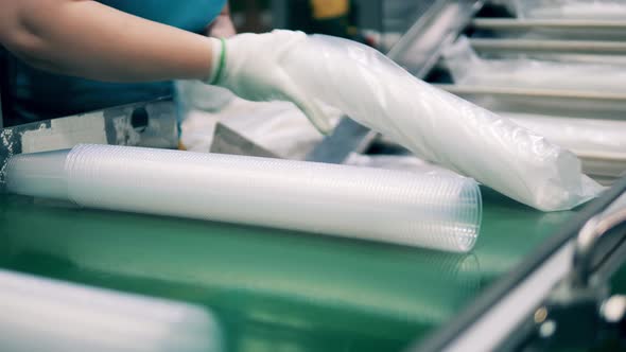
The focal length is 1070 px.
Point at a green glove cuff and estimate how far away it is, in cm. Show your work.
Pixel: (221, 63)
Opposite edges: (215, 84), (225, 39)
Apparent span = √((225 - 215)² + (84 - 39)²) = 46 px
Physical span ≈ 5.0 cm
Distance = focal length × physical span / apparent span = 1070 × 5.0 / 46 = 116.3 cm
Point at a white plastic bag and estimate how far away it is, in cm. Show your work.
Pixel: (438, 124)
Opposite edges: (292, 51), (591, 197)
Apparent span = √((591 - 292)² + (197 - 51)²) = 333 px
Physical span ≈ 34.9 cm
Distance = focal length × physical span / apparent span = 1070 × 34.9 / 333 = 112.1 cm
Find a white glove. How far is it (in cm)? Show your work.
Pixel: (263, 71)
Opposite edges: (211, 38), (331, 127)
Apparent span = √((331 - 211)² + (127 - 38)²) = 149 px
Physical span ≈ 16.2 cm
Distance = focal length × physical span / apparent span = 1070 × 16.2 / 149 = 116.3 cm
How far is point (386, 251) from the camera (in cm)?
97.3
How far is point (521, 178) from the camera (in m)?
1.066
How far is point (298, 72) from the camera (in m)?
1.154
